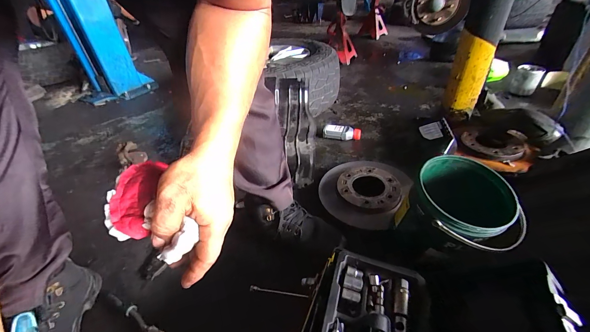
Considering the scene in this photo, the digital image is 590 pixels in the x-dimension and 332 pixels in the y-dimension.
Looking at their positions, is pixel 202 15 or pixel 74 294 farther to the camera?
pixel 74 294

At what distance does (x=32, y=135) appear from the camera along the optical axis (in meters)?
0.402

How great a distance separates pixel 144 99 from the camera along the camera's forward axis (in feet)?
5.682

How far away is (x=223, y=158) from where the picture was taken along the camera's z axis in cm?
28.2

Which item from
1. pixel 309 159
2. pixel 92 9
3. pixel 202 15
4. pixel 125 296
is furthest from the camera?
pixel 92 9

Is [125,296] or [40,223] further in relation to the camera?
[125,296]

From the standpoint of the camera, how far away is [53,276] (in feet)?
1.576

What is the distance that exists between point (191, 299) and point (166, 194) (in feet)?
1.373

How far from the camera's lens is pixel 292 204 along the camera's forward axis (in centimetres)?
61.8

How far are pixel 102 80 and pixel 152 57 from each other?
2.783 feet

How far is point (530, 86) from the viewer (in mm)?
1407

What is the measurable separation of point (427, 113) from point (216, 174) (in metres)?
1.343

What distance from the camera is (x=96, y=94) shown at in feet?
5.435

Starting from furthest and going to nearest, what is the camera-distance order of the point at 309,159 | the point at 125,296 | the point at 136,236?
the point at 309,159 → the point at 125,296 → the point at 136,236

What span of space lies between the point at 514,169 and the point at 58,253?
1212 millimetres

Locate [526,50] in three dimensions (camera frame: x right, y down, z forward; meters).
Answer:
(1.876, -0.936, 2.054)

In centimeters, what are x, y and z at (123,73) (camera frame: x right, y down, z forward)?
(-112.3, -60.1, 165.7)

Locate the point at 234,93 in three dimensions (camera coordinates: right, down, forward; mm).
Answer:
(-72, -86, 303)

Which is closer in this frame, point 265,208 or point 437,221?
point 437,221

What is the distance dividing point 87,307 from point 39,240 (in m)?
0.219

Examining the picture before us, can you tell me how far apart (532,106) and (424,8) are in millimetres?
735

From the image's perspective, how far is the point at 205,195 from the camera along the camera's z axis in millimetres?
255

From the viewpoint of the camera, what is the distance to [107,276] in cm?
62.5
